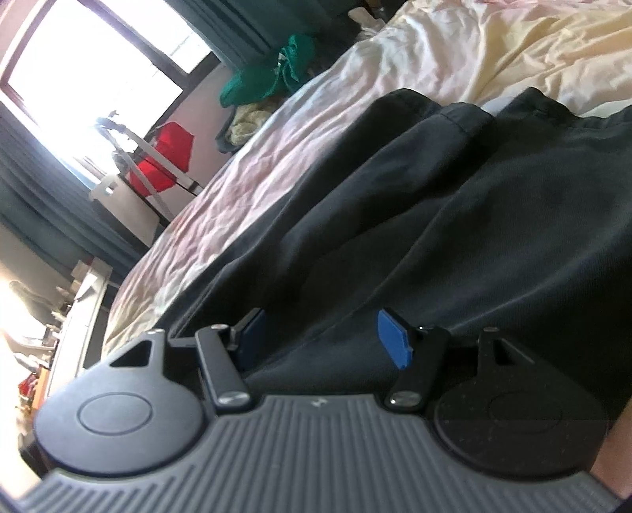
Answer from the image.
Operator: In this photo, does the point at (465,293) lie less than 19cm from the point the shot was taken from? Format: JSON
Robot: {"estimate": true}
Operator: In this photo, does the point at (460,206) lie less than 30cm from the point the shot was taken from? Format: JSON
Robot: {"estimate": true}
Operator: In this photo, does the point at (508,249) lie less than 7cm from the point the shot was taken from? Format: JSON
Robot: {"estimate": false}
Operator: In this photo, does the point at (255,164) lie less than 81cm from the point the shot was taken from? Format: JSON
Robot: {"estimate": true}
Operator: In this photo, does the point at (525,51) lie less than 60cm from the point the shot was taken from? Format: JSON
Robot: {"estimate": true}
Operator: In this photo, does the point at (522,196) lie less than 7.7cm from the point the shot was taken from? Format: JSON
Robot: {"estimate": false}
